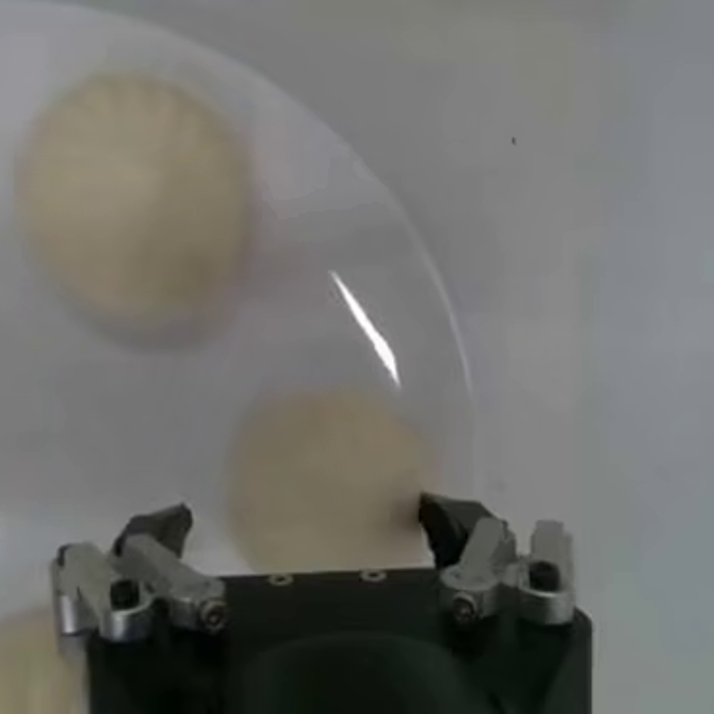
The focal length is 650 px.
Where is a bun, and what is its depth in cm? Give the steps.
Pixel: (328, 476)
Edge pixels: (229, 482), (423, 477)
Apparent size = sqrt((423 - 229)^2 + (482 - 477)^2) = 194 px
True size ≈ 8.2 cm
Distance = focal length * true size / apparent size = 650 * 8.2 / 194 = 27.5 cm
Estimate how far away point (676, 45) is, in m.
0.33
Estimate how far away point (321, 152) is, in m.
0.25
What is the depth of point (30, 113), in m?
0.22
